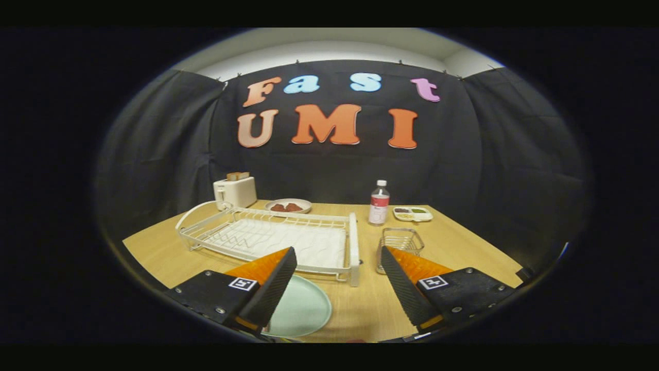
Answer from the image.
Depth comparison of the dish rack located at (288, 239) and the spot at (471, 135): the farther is the spot at (471, 135).
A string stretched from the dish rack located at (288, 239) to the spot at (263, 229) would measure 107 mm.
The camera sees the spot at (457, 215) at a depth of 758 mm.
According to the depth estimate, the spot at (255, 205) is 736 mm from the camera.
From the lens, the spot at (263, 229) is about 471 mm away.
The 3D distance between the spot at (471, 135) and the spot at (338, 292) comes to 1036 mm.
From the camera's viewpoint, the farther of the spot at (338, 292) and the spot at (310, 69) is the spot at (310, 69).
